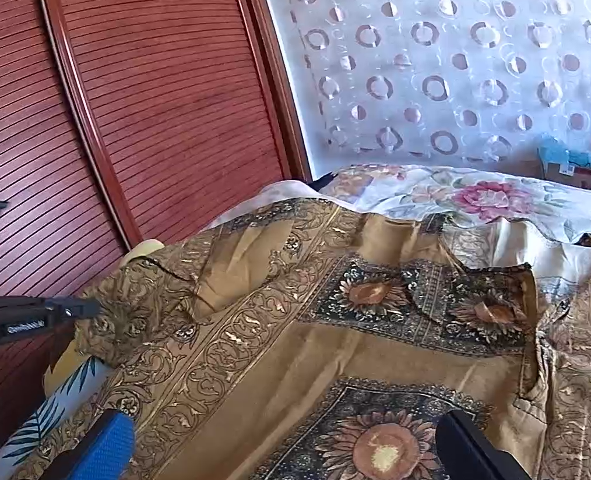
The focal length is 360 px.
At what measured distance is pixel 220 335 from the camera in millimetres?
279

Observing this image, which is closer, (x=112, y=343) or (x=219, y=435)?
(x=219, y=435)

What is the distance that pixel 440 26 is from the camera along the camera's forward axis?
150.6 cm

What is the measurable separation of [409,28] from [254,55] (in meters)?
0.978

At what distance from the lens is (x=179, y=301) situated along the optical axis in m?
0.316

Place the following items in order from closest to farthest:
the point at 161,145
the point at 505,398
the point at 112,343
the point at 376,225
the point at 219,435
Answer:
the point at 505,398 → the point at 219,435 → the point at 112,343 → the point at 376,225 → the point at 161,145

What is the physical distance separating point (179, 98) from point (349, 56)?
1293 millimetres

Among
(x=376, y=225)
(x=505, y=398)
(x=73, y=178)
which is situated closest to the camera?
(x=505, y=398)

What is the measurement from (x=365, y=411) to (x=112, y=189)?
2.574ft

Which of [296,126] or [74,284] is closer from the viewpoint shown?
[74,284]

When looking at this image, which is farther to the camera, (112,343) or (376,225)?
(376,225)

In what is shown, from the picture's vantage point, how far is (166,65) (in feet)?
2.852

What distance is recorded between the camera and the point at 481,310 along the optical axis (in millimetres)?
245

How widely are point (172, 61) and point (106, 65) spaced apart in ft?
0.672

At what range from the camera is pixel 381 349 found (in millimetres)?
240

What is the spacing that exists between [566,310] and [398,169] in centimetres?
116.3

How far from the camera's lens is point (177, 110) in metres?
0.918

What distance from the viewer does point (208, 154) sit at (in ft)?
3.368

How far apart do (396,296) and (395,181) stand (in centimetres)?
103.0

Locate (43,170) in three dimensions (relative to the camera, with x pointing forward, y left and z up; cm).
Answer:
(65.3, 55.1, 18.3)

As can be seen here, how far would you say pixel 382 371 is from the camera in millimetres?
221

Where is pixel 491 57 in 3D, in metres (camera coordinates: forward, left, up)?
(1.449, -0.958, 0.962)

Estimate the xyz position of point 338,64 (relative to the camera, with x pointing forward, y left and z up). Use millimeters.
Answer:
(1913, -248, 1033)
